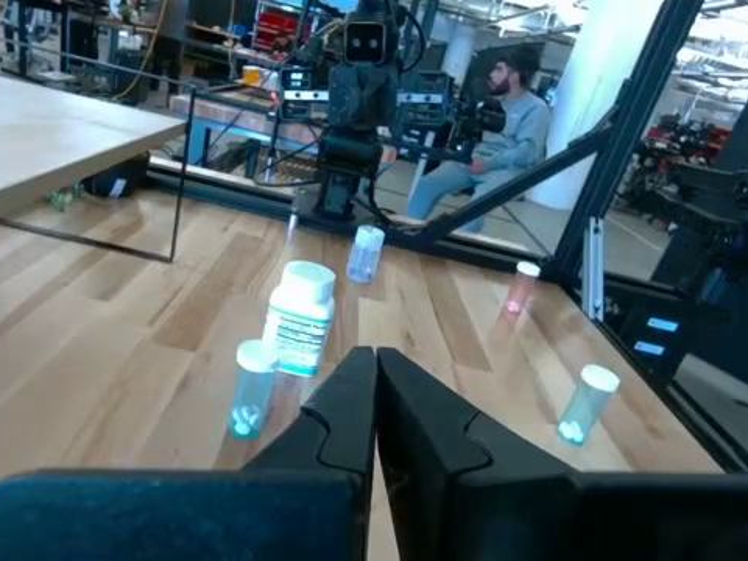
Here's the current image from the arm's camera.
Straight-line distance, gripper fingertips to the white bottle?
26.8 centimeters.
